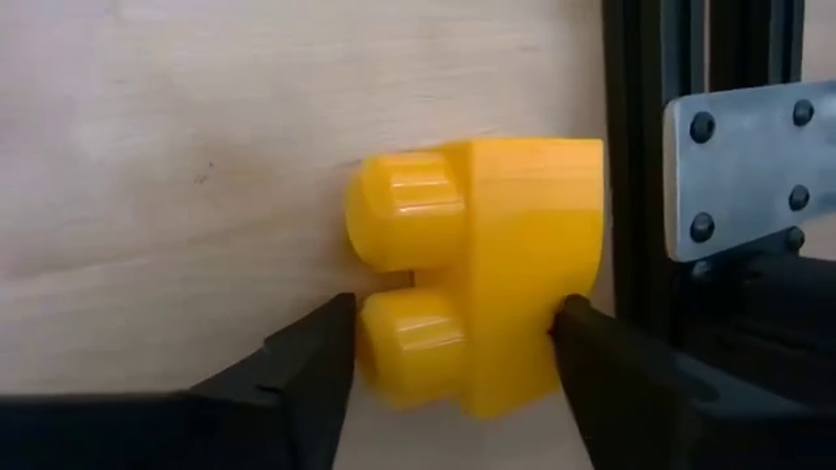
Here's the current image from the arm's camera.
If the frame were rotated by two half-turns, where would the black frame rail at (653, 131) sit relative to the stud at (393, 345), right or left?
right
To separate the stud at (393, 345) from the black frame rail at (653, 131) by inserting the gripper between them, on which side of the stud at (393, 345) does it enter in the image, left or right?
right
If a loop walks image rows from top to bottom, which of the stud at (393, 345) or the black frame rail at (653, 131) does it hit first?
the black frame rail
